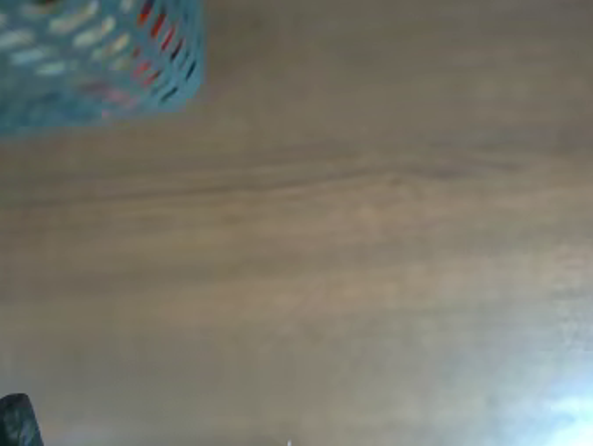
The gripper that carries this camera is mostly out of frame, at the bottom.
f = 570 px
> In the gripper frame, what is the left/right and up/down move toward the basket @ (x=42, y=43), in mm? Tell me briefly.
Shift 139 millimetres left and 33 millimetres up.
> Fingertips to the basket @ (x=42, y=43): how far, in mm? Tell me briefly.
The fingertips are 261 millimetres from the basket.
